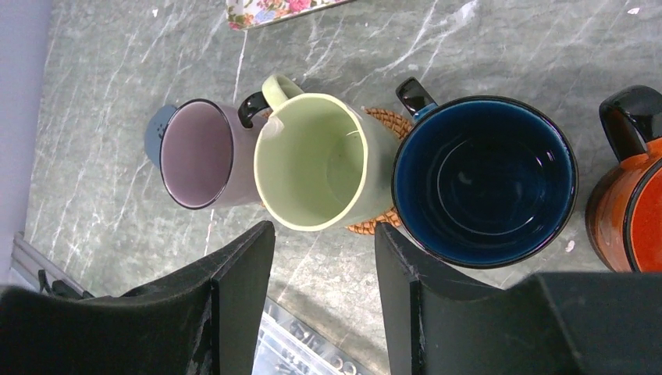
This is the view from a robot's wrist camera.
If I drag the pale green-cream glazed mug at (327, 146) straight away from the navy blue mug at (483, 187), which way does it move in the image, left or right?
Answer: left
From the camera's view, to catch the glossy mauve-grey ceramic mug at (208, 144) before it topples sideways into the navy blue mug at (483, 187), put the support on its left or right side?
Answer: right
In a 180-degree rotated copy of this photo, is the gripper to the left of the glossy mauve-grey ceramic mug at (208, 144)?
Answer: yes
